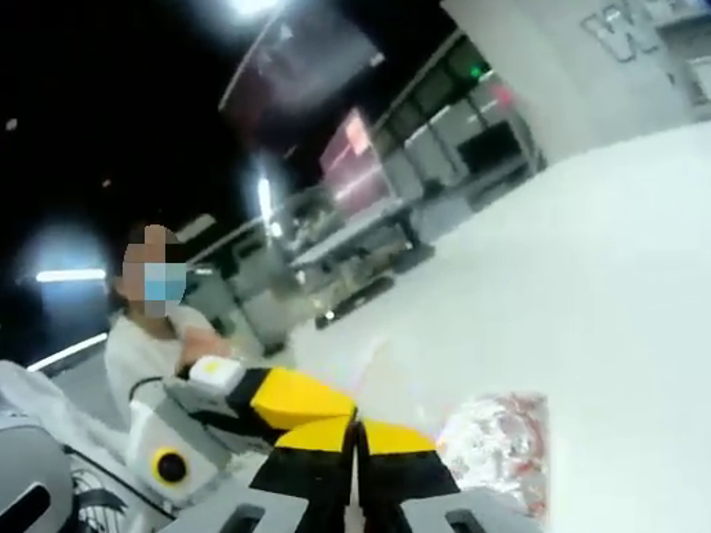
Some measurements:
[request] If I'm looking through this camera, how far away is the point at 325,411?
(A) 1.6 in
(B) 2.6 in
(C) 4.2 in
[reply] (C)
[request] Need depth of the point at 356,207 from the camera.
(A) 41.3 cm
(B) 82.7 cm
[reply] (B)
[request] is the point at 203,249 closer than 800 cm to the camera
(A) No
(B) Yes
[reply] (B)
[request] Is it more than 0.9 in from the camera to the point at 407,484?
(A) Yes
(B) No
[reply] (A)
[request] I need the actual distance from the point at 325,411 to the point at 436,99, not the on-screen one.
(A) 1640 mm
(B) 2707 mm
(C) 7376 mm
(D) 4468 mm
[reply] (D)
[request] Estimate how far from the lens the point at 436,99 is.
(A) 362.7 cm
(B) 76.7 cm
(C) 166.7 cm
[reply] (A)
